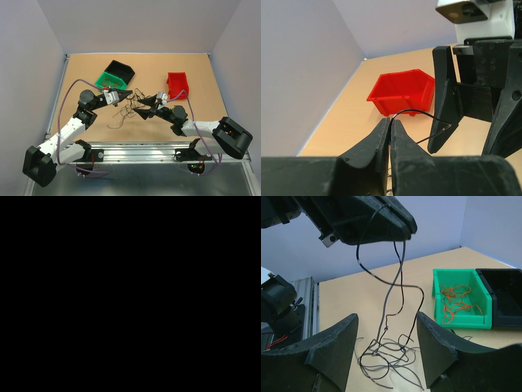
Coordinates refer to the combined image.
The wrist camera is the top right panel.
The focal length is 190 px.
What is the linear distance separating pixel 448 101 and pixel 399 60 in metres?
0.626

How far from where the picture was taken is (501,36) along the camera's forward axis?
185 mm

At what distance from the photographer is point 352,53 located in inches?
35.74

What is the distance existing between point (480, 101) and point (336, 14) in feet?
2.566

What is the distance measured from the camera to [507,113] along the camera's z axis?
0.165 m

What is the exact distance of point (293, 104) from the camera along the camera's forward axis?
65.6 cm

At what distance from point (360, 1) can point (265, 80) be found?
1.517ft

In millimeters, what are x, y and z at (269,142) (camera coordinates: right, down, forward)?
(-370, 133, 587)

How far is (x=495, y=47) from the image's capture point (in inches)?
7.22

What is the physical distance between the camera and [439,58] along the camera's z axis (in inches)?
8.71

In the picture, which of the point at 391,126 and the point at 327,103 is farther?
the point at 327,103

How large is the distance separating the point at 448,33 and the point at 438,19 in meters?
0.070

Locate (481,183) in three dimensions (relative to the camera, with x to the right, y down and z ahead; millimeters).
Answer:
(15, 14, 31)

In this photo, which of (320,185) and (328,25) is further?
(328,25)

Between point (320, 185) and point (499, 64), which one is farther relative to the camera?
point (499, 64)

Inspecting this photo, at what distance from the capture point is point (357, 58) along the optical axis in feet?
3.087

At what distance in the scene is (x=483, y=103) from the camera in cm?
22.3

